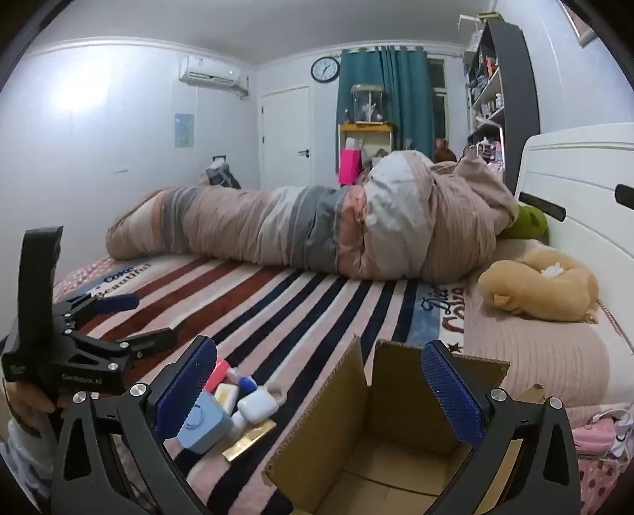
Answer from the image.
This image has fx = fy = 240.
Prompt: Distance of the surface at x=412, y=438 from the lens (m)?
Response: Roughly 0.23 m

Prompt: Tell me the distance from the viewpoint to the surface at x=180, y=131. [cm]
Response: Roughly 208 cm

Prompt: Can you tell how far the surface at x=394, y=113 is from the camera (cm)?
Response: Roughly 231 cm

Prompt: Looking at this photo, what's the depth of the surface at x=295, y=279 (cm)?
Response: Roughly 71 cm

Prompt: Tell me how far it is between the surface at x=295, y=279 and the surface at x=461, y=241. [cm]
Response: Roughly 47 cm

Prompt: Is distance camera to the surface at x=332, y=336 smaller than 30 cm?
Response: No

